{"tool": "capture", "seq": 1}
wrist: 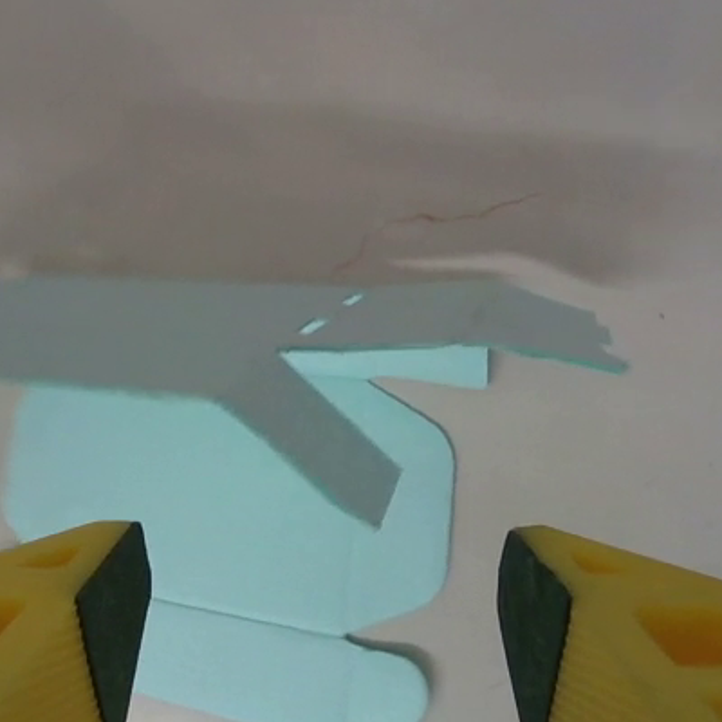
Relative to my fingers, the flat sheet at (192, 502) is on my left.
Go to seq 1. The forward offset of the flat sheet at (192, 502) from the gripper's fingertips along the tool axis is 168 mm.
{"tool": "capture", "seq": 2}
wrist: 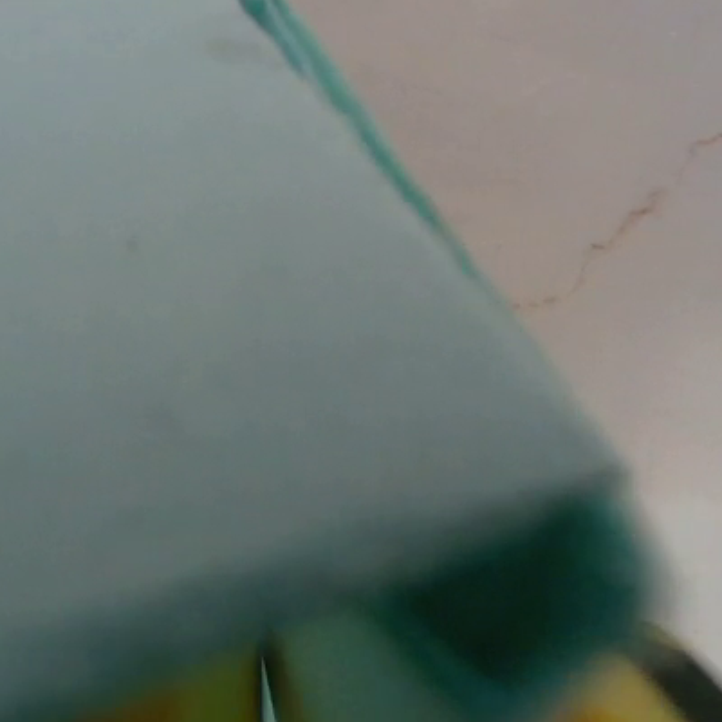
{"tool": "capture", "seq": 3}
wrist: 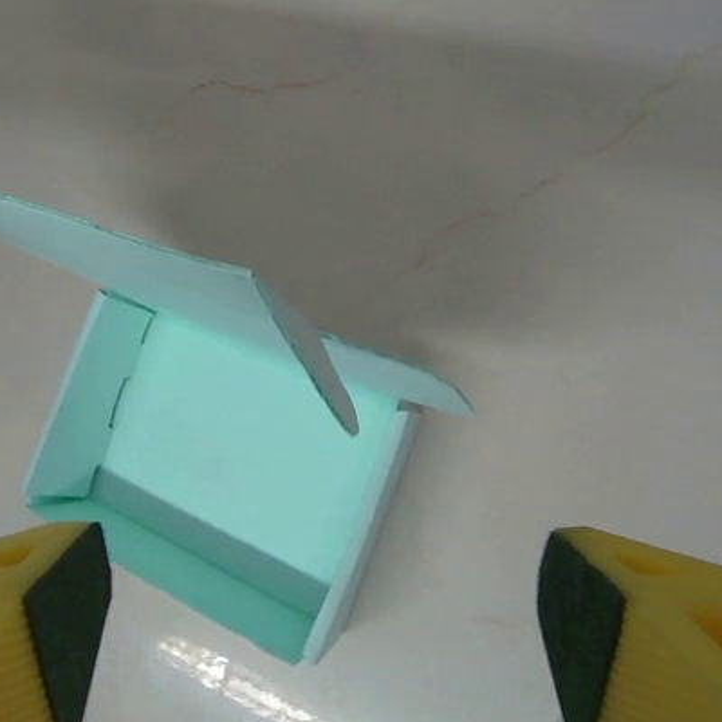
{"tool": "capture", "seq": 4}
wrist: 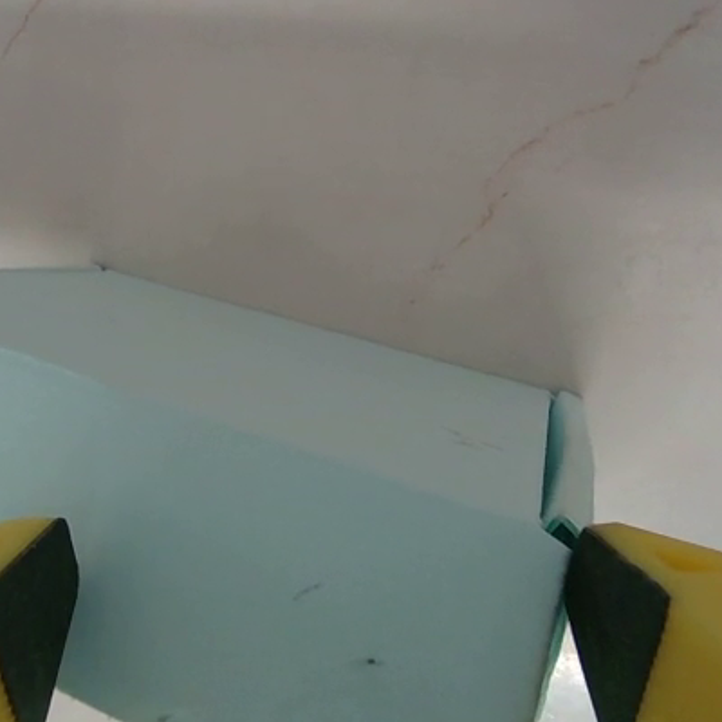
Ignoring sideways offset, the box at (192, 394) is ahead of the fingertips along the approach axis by 28 mm.
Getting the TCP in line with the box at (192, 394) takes 21 mm to the left and 7 mm up.
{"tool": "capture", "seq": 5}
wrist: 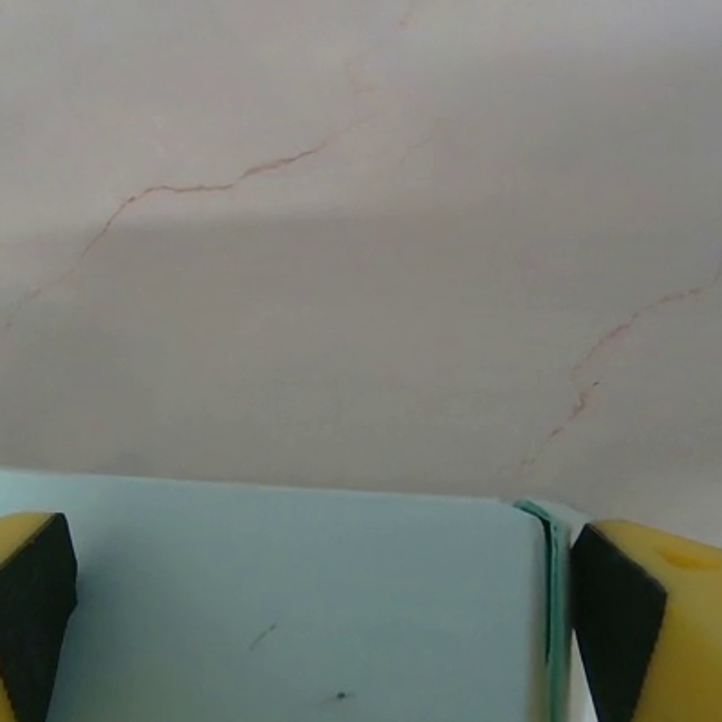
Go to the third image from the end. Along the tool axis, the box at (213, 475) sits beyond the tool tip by 190 mm.
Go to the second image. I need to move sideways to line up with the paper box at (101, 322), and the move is 28 mm to the left.
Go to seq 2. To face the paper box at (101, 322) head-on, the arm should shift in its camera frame up.
